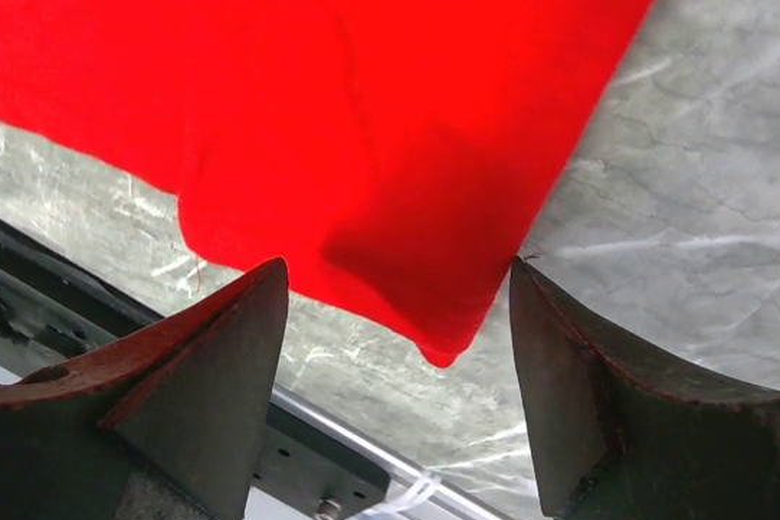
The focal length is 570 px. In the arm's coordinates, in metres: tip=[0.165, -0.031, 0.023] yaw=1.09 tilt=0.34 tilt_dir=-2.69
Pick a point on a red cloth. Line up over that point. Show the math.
Red cloth: at (357, 55)
Where the gripper would land: (407, 245)
Offset right in the picture ≈ -0.011 m
Offset up in the picture ≈ 0.054 m
Picture right, in the arm's axes = (cos(yaw), sin(yaw)) = (cos(1.09), sin(1.09)) = (0.462, 0.887)
Picture up, in the arm's axes = (-sin(yaw), cos(yaw)) = (-0.887, 0.462)
Move = offset right × picture right + offset up × picture up = -0.011 × (0.462, 0.887) + 0.054 × (-0.887, 0.462) = (-0.053, 0.015) m
Goal = tip + move = (0.165, -0.031) + (-0.053, 0.015) = (0.112, -0.016) m
Distance to move = √((-0.053)² + 0.015²) = 0.055 m
Already lined up (within 0.02 m)? 0.055 ≥ 0.02, so no
